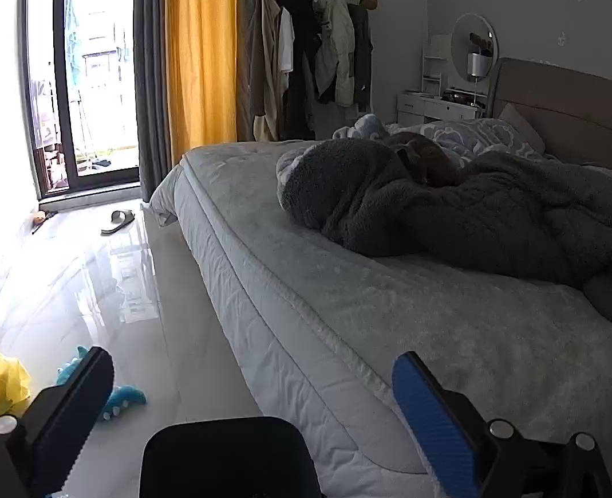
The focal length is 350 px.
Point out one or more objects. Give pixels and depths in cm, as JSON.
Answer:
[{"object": "slipper", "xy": [119, 220], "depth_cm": 168.3}, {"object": "dark trash bin", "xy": [231, 493], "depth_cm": 53.3}, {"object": "bed", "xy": [397, 309], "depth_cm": 43.7}, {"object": "glossy floor", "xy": [94, 286], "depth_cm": 116.8}]

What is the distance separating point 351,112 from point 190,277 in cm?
163.8

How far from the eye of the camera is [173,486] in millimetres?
434

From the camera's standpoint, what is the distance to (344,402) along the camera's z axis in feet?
1.155

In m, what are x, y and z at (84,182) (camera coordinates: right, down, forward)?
(-1.475, -0.462, 2.006)

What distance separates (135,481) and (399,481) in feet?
1.951

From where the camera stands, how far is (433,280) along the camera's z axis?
1.708ft

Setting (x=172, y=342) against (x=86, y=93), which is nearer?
(x=172, y=342)

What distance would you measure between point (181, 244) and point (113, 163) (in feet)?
3.622

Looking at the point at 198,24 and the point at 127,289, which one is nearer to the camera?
the point at 127,289

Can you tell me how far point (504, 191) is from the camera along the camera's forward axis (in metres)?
0.641

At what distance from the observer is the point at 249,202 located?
76.5 cm

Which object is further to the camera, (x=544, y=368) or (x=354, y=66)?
(x=354, y=66)

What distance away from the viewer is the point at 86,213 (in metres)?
1.799

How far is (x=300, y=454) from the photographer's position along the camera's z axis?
43.7 cm

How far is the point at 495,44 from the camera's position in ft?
6.418

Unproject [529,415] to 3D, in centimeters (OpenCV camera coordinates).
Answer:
(23.4, 16.3, 27.6)

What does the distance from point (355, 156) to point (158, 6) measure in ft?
5.568
